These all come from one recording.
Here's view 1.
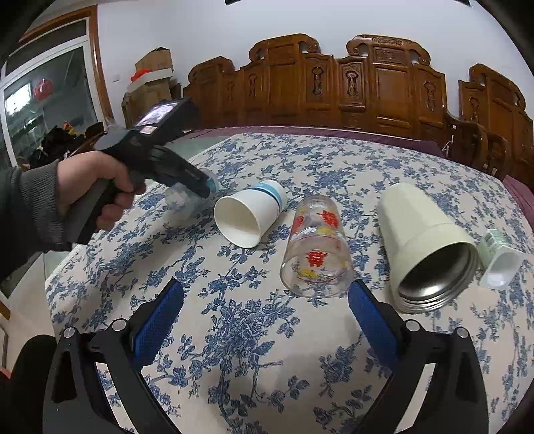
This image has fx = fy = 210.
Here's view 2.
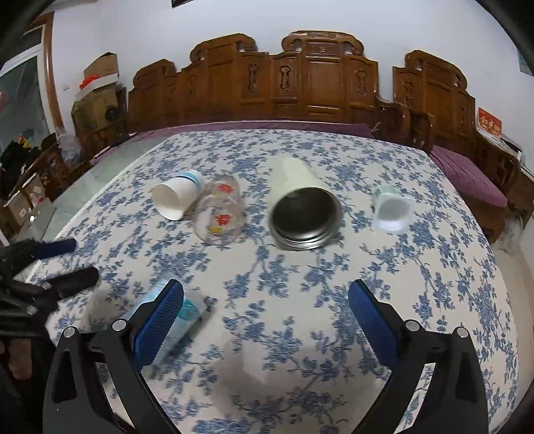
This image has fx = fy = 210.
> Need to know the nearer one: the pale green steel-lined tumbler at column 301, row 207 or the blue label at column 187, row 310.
blue label
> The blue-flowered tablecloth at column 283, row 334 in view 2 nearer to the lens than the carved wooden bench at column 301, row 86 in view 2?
yep
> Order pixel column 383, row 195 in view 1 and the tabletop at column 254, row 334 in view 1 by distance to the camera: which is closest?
tabletop at column 254, row 334 in view 1
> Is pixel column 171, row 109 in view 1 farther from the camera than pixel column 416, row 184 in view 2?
nope
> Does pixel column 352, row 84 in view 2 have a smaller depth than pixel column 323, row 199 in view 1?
nope
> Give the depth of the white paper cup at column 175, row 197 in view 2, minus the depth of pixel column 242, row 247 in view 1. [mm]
49
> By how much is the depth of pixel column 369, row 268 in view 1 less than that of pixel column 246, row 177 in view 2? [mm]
207
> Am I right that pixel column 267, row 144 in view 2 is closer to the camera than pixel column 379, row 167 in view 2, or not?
nope
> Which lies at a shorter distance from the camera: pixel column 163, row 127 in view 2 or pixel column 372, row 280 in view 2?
pixel column 372, row 280 in view 2
